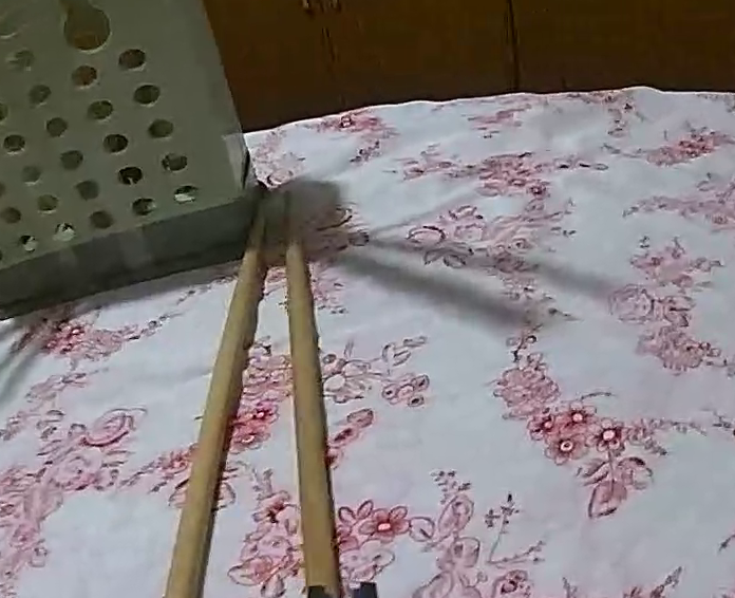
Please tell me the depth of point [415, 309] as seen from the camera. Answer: 21.4 cm
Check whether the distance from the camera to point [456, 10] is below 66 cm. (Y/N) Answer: N
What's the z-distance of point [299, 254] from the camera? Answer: 24.9 cm
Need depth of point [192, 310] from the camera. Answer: 23.6 cm
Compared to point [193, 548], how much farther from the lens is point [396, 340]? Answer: 5.3 cm
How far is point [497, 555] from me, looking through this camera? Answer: 13.9 cm
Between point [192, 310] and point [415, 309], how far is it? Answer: 8.3 cm
